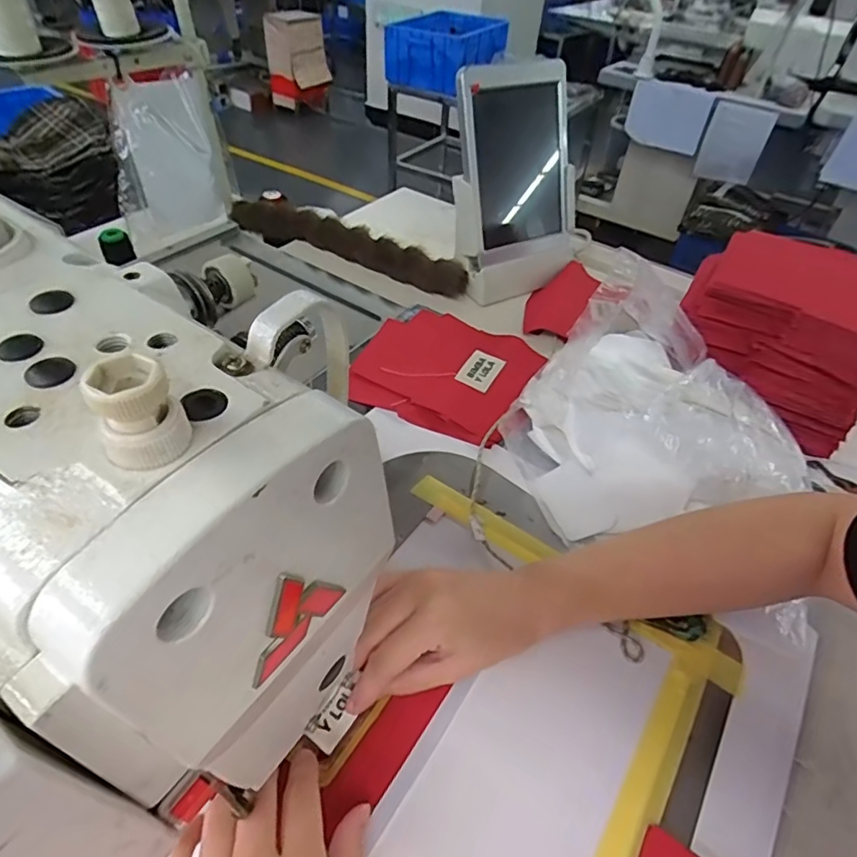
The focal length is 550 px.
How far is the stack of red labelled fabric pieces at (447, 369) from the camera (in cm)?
56.6
